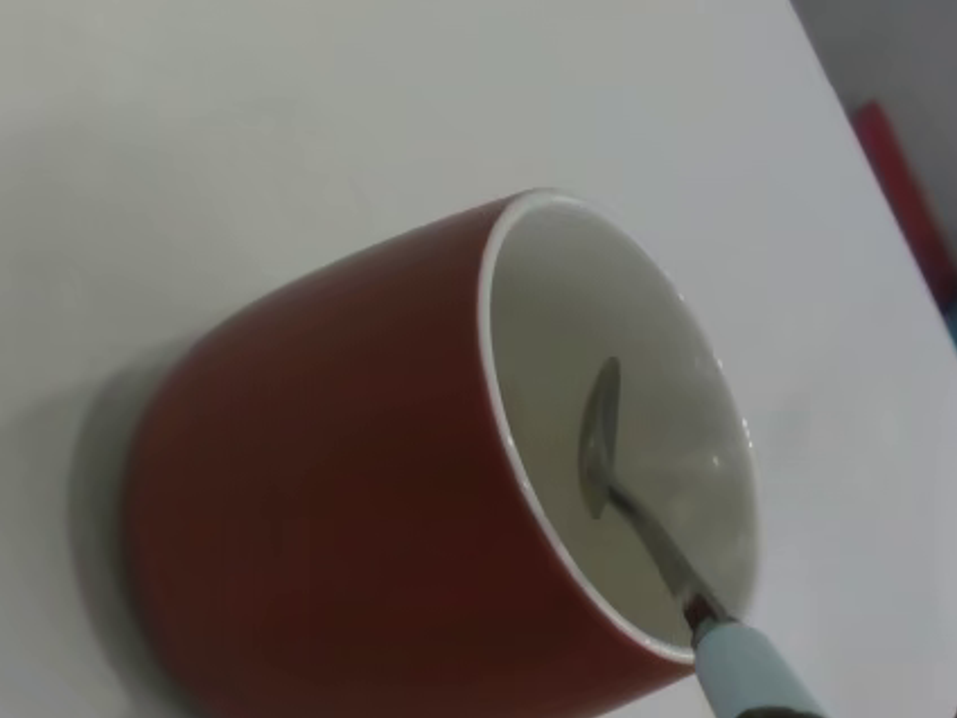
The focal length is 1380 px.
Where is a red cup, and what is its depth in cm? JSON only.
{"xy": [375, 583], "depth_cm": 21.5}
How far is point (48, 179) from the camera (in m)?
0.275
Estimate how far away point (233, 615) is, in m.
0.230
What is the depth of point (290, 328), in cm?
23.3
